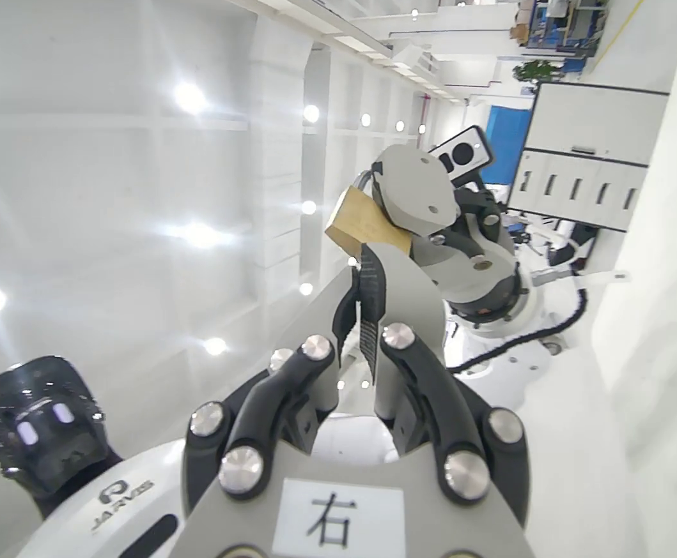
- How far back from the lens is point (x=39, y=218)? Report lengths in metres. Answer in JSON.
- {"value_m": 2.113}
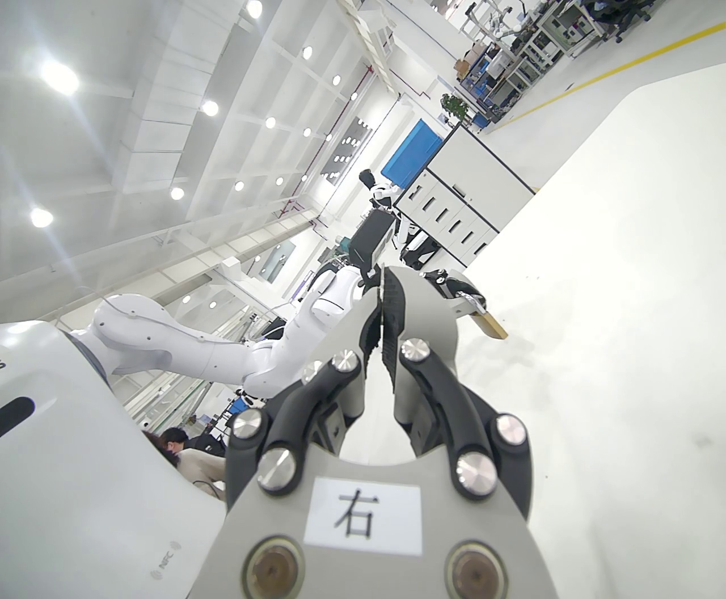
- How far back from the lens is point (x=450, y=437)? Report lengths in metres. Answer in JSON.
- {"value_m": 0.065}
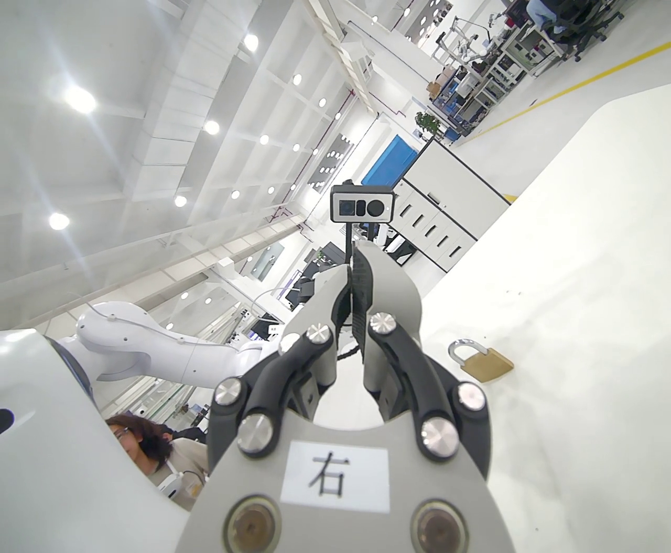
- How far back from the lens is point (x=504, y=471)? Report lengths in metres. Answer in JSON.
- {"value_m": 0.193}
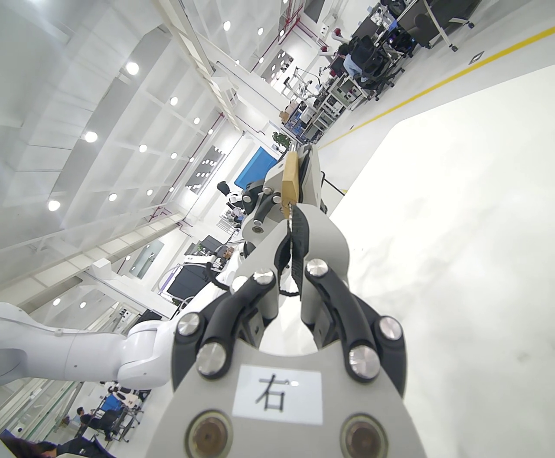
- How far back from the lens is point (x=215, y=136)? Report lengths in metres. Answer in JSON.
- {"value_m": 6.144}
